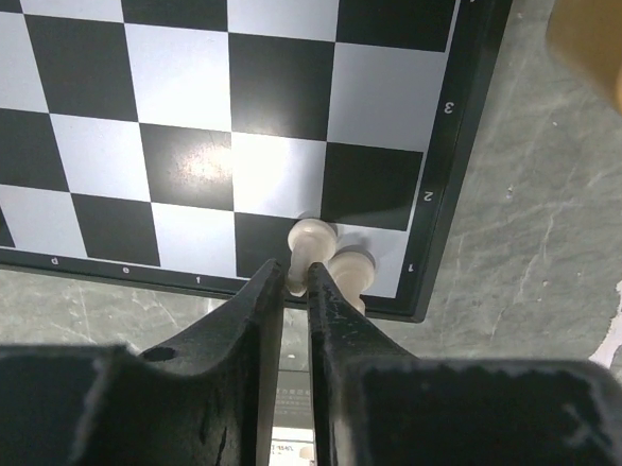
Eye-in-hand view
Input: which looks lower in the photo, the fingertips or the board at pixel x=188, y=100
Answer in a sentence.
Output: In the photo, the fingertips appear lower than the board at pixel x=188, y=100.
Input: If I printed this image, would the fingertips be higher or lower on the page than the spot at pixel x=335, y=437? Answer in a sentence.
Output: In the image, the fingertips appear higher than the spot at pixel x=335, y=437.
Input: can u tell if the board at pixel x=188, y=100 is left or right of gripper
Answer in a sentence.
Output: Measured against the claw, the board lies left.
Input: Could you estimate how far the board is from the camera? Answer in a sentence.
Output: Along the camera's viewing axis, the board is 15 cm out.
